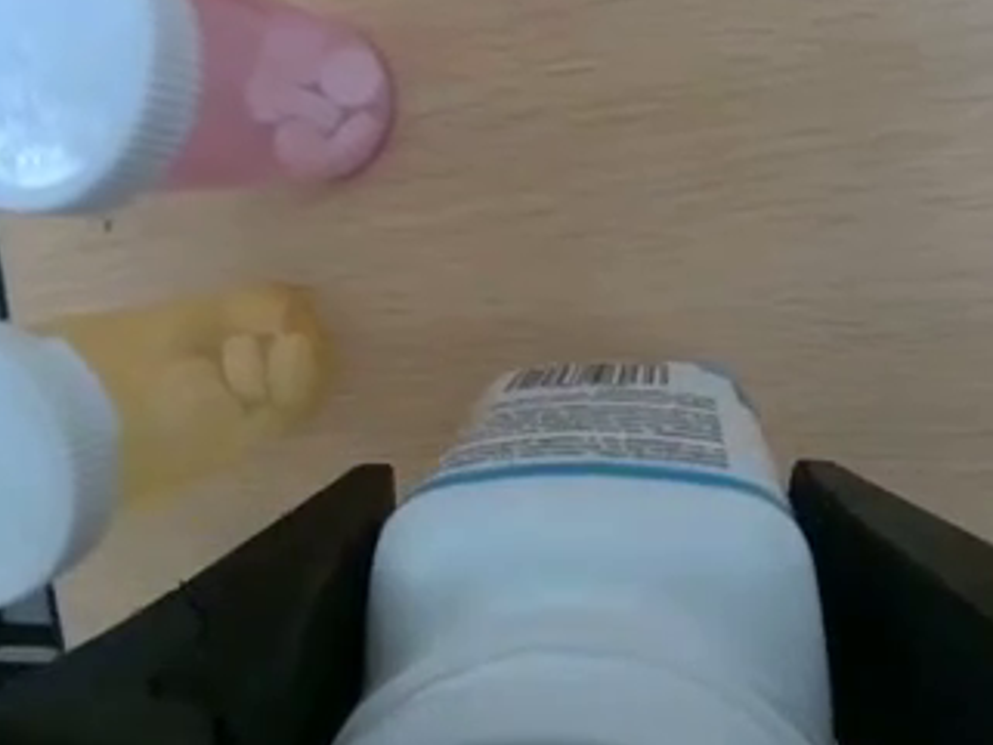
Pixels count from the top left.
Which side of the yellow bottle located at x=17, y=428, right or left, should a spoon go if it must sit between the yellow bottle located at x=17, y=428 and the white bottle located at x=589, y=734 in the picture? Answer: right
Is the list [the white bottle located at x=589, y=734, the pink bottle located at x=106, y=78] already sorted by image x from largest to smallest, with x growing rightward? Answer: yes
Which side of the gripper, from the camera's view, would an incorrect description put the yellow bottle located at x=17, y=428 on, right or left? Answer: right
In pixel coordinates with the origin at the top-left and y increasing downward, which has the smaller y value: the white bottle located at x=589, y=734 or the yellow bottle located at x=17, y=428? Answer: the yellow bottle
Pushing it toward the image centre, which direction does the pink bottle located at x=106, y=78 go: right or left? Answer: right
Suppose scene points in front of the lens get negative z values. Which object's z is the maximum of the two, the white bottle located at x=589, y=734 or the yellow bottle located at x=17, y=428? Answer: the white bottle
